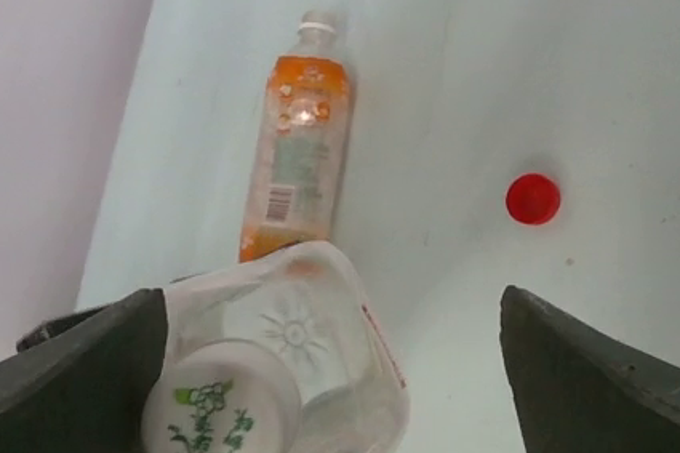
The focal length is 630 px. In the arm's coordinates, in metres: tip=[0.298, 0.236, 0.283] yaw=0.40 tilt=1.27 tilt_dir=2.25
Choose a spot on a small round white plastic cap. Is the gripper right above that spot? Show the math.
Small round white plastic cap: pixel (221, 420)
Spot straight below the gripper: (663, 355)
Gap right in the image ≈ -0.005 m
Gap up in the image ≈ -0.027 m
Image right, in the arm's axes = (cos(yaw), sin(yaw)) = (cos(0.40), sin(0.40)) = (0.921, 0.389)
Image up, in the arm's axes = (-sin(yaw), cos(yaw)) = (-0.389, 0.921)
Move = gap right · image right + gap up · image up = -0.005 · (0.921, 0.389) + (-0.027) · (-0.389, 0.921) = (0.006, -0.027) m
Goal = tip + move = (0.298, 0.236) + (0.006, -0.027) = (0.304, 0.209) m
Length of the move = √(0.006² + (-0.027)²) = 0.028 m
Lined up (within 0.02 m)? 0.028 ≥ 0.02, so no
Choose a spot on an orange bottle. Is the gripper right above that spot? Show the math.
Orange bottle: pixel (306, 116)
Spot straight below the gripper: (663, 355)
Gap right in the image ≈ -0.215 m
Gap up in the image ≈ 0.191 m
Image right, in the arm's axes = (cos(yaw), sin(yaw)) = (cos(0.40), sin(0.40)) = (0.921, 0.389)
Image up, in the arm's axes = (-sin(yaw), cos(yaw)) = (-0.389, 0.921)
Move = gap right · image right + gap up · image up = -0.215 · (0.921, 0.389) + 0.191 · (-0.389, 0.921) = (-0.272, 0.092) m
Goal = tip + move = (0.298, 0.236) + (-0.272, 0.092) = (0.026, 0.328) m
Length of the move = √((-0.272)² + 0.092²) = 0.287 m
Lined up (within 0.02 m)? 0.287 ≥ 0.02, so no
